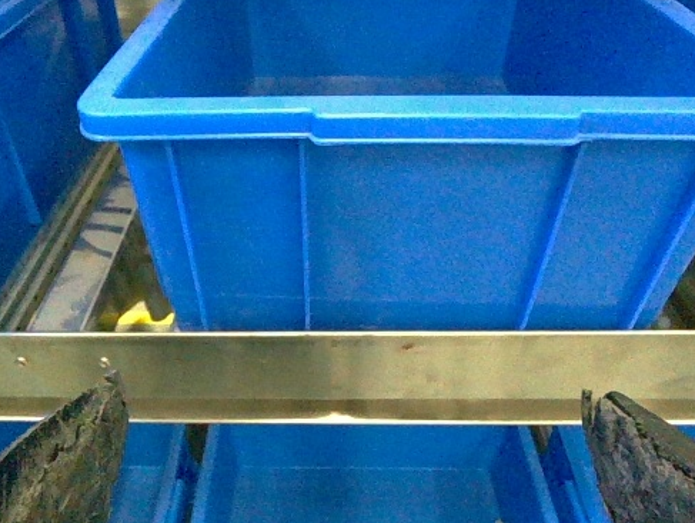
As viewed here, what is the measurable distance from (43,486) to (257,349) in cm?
25.8

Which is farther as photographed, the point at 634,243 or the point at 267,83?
the point at 267,83

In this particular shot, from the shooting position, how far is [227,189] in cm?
29.5

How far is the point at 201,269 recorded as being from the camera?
33.5 centimetres

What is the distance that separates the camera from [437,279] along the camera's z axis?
1.134ft

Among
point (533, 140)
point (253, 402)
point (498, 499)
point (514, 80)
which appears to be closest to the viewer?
point (533, 140)

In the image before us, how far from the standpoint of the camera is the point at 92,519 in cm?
8.5

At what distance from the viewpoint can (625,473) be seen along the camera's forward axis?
89 mm

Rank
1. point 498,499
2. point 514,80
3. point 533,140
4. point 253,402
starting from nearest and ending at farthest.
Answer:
point 533,140 < point 253,402 < point 514,80 < point 498,499

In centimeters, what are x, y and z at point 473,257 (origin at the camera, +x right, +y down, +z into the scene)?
(7.2, -0.2, 33.4)

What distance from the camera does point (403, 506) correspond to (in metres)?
0.849

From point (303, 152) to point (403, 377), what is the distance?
15.4cm

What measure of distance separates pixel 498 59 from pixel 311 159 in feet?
1.680

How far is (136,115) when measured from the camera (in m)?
0.260

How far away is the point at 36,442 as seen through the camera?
0.077 metres

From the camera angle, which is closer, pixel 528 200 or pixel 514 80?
pixel 528 200

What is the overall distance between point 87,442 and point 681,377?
36.5 centimetres

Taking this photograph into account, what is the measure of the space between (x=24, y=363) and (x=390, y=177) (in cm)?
25.0

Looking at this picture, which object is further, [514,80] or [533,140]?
[514,80]

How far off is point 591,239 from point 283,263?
17.5cm

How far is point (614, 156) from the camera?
294mm

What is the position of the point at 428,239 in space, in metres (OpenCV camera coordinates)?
(0.045, -0.012, 0.324)

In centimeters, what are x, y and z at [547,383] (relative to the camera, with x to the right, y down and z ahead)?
(12.1, 7.5, 35.3)
